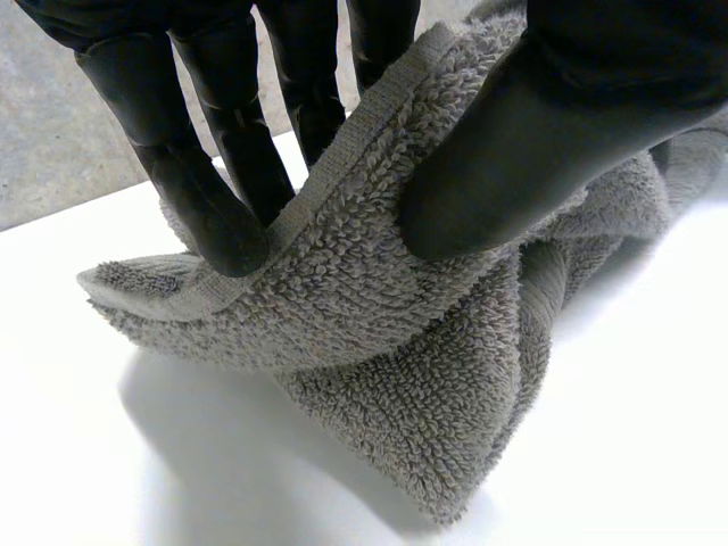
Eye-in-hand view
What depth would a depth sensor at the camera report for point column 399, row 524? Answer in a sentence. The camera sees point column 399, row 524 at a depth of 0.218 metres.
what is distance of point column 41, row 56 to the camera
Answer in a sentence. From where the picture was taken, point column 41, row 56 is about 0.532 metres away.
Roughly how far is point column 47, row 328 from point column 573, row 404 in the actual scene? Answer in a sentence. Point column 47, row 328 and point column 573, row 404 sit about 0.407 metres from each other.
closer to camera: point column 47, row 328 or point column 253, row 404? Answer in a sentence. Of point column 253, row 404 and point column 47, row 328, the one nearer the lens is point column 253, row 404.
